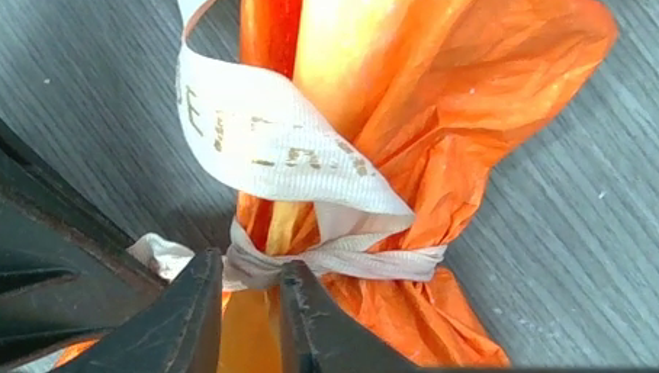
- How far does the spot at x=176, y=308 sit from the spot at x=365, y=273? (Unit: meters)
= 0.066
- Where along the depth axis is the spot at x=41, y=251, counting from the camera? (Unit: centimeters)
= 14.3
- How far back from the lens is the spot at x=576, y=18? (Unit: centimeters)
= 13.4
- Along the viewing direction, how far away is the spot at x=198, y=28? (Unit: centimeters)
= 18.6
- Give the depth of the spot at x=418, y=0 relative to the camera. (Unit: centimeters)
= 11.5
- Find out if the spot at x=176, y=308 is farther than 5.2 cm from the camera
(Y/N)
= Y
